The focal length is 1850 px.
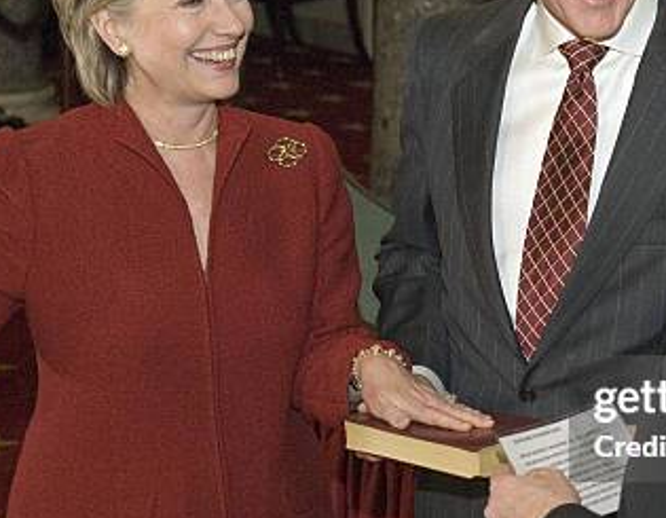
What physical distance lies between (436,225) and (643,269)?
377 millimetres

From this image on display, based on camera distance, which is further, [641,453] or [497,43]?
[497,43]

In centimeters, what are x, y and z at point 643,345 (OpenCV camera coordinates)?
(41, 11, 243)

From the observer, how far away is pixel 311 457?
2.56 meters

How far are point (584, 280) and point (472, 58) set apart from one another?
1.33ft

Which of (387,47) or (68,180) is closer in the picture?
(68,180)

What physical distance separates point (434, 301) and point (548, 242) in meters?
0.25

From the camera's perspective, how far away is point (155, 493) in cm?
240

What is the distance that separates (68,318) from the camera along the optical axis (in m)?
2.38

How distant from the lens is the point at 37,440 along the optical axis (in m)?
2.43

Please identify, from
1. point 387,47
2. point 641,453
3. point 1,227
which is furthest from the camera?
point 387,47

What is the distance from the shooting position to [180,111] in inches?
98.2

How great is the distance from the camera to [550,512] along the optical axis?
199 centimetres

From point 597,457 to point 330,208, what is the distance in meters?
0.54

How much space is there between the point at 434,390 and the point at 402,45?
4.07 meters

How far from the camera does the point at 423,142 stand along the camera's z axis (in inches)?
105

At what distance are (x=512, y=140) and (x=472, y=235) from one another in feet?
0.49

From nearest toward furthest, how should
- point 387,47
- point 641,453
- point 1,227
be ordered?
1. point 641,453
2. point 1,227
3. point 387,47

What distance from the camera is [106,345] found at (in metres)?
2.37

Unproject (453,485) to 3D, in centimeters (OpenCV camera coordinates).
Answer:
(17, 32, 263)

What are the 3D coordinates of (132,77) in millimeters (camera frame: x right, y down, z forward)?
(-269, -244, 2514)

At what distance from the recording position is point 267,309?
2.46 metres

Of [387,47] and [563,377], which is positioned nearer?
[563,377]
